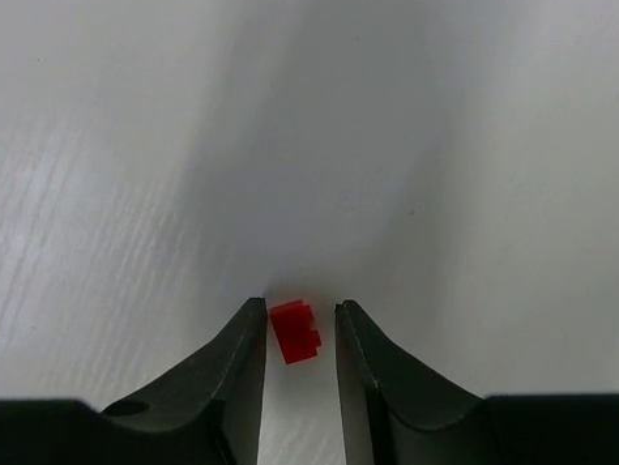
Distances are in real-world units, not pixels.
Operator: Give me the direct distance from the spot at pixel <349, 184> to the spot at pixel <183, 274>. Tell me briefly.
Robot: roughly 0.054 meters
Operator: How far into the scene is the spot at pixel <63, 186>, counting from the camera? Tell me briefly.
Robot: 0.144 meters or so.
Operator: So how far away from us is the spot at pixel <170, 119> in this picture? Tell me briefly.
Robot: Roughly 0.142 meters from the viewpoint.
Operator: How far is the spot at pixel <118, 314> from where the picture was taken? Tell me briefly.
Robot: Roughly 0.149 meters.
Operator: What's the z-distance of the spot at pixel <601, 311> from the camera? Tell me briefly.
Robot: Maybe 0.150 meters.
Operator: Distance of the spot at pixel <170, 119> relative to the spot at pixel <118, 314>? Tell me briefly.
Robot: That's roughly 0.058 meters.
Operator: what depth is the spot at pixel <183, 274> at
Tell me briefly.
Robot: Its depth is about 0.147 meters.
